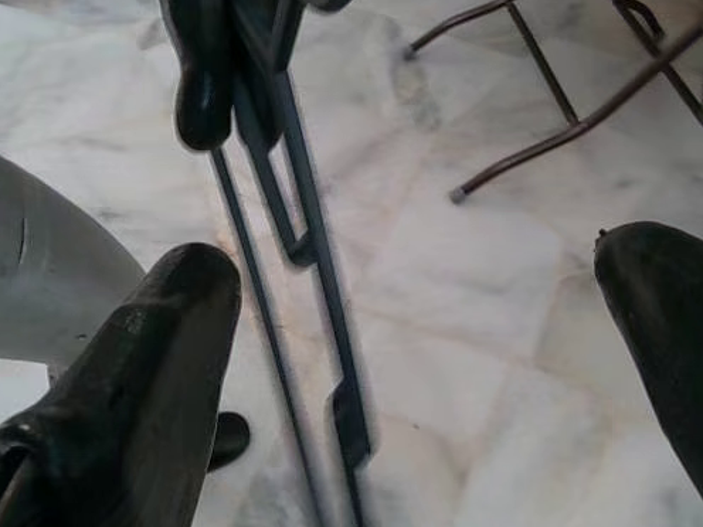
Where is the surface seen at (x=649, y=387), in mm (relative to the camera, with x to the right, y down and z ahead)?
(47, 20, 90)

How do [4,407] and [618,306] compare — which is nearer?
[618,306]

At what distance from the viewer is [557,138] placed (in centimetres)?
90.3

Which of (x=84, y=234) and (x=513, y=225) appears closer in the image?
(x=84, y=234)

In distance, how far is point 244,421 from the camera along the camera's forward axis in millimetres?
796

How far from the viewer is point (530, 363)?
0.846 metres

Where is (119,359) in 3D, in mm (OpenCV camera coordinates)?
(-26, 11, 66)

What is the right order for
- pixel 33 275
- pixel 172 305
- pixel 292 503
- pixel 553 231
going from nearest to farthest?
1. pixel 172 305
2. pixel 33 275
3. pixel 292 503
4. pixel 553 231

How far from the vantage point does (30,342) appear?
1.018 ft

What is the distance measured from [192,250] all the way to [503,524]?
2.457ft

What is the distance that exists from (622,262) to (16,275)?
274 millimetres

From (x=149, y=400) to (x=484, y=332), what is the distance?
840 millimetres

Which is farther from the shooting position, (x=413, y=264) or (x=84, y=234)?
(x=413, y=264)

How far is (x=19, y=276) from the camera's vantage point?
0.907 ft

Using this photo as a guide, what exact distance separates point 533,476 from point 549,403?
0.352 ft

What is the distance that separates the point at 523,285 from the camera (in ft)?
2.987

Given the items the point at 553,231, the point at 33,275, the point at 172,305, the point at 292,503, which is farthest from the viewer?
the point at 553,231

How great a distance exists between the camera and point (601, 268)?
0.327 feet

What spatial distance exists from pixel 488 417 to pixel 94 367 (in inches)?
31.39

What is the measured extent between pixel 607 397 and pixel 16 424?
87.9 cm

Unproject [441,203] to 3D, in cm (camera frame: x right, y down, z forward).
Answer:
(15.9, -10.6, 99.2)

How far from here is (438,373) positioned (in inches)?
32.97

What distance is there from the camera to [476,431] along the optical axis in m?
0.794
